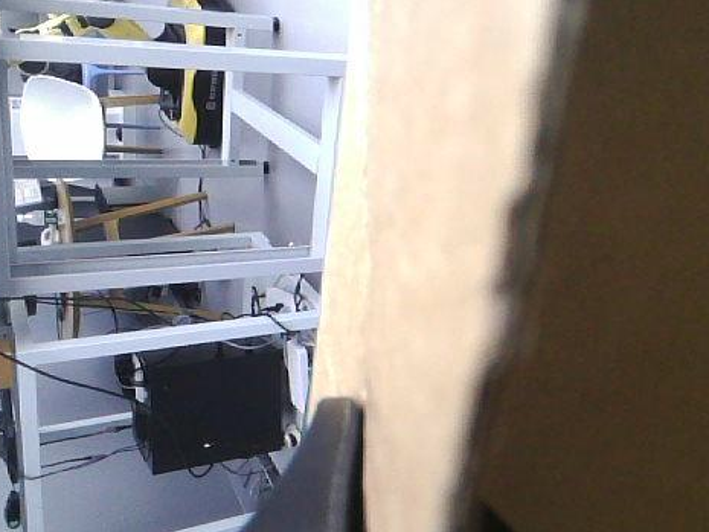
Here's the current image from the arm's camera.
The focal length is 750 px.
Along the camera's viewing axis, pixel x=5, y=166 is 1.94m out.
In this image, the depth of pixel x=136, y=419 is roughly 2.67m.
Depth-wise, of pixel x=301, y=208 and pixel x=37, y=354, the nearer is pixel x=37, y=354.
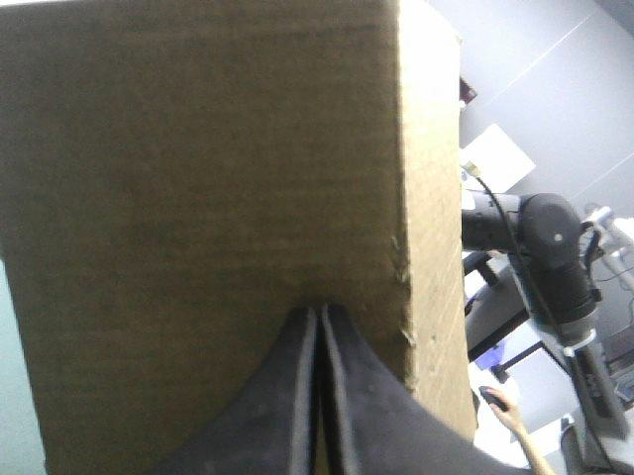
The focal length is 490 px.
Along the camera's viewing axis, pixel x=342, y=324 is 0.10m out.
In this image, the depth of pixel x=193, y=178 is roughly 0.12m.
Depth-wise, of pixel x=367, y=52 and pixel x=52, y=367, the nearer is pixel x=367, y=52.
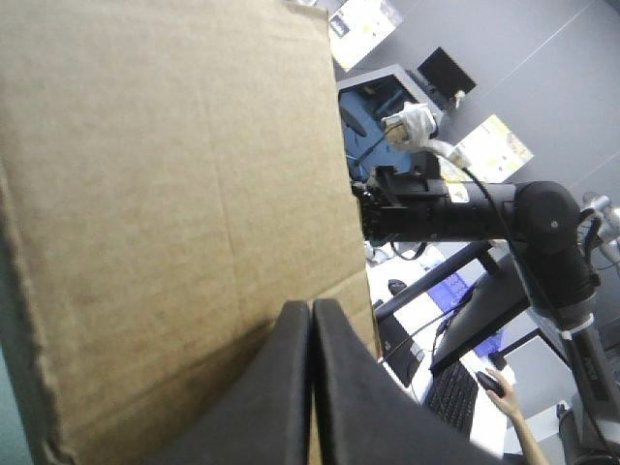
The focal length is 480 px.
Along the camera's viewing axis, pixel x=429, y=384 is 1.12m out.
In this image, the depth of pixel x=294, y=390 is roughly 0.08m.
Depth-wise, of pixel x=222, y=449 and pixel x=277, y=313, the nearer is pixel x=222, y=449.
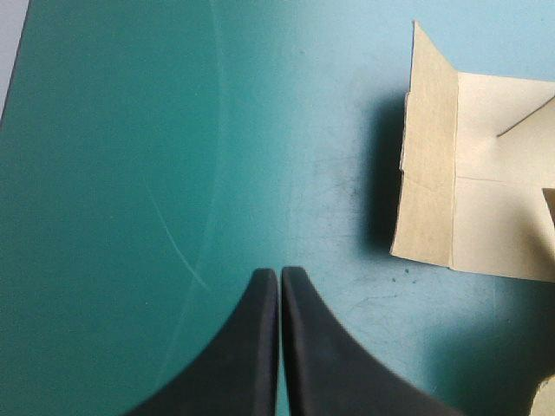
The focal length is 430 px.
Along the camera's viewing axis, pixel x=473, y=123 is 0.38m out.
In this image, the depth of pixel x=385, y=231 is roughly 0.37m.
